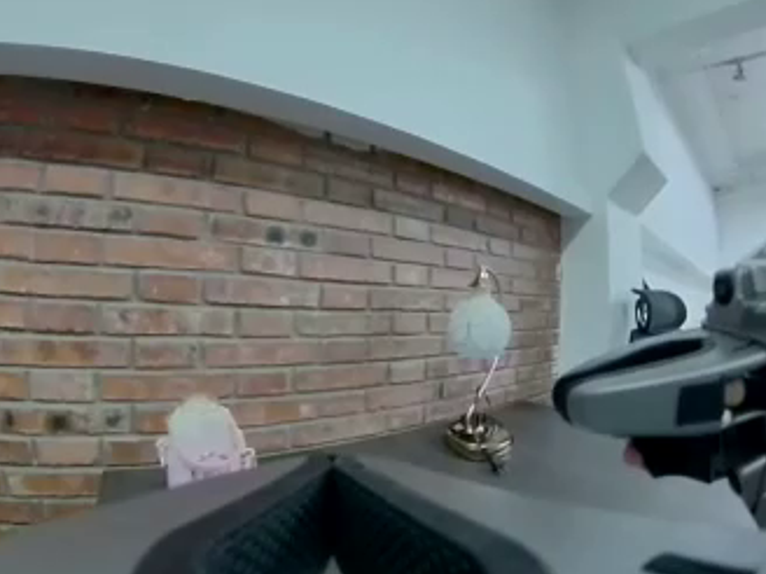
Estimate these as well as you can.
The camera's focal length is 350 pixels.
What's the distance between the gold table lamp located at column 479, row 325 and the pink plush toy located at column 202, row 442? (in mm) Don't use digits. Five hundred twenty-five millimetres.
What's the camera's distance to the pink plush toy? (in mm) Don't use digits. Four hundred twenty-seven millimetres.
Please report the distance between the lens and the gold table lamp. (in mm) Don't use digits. Six hundred fifty-two millimetres.
